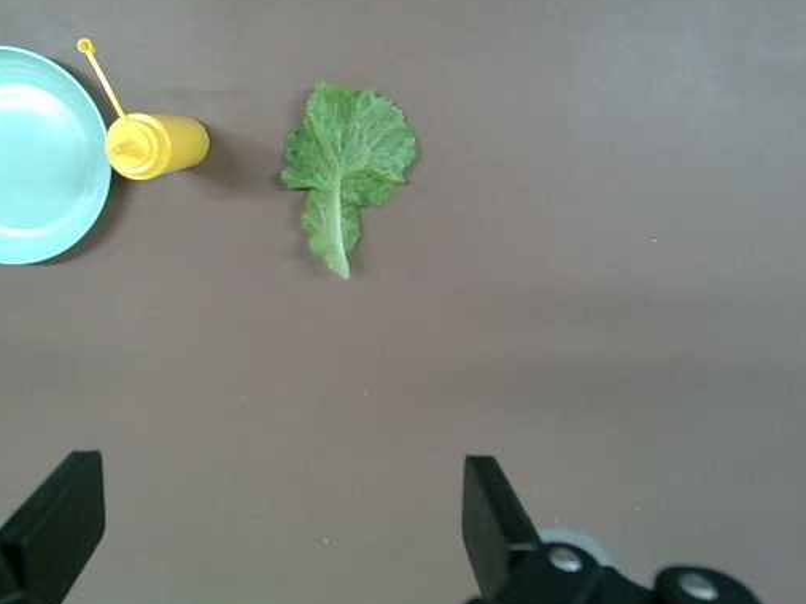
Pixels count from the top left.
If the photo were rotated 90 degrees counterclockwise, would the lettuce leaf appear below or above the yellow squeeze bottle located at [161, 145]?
Above
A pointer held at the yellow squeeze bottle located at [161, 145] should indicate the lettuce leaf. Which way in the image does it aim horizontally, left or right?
Right
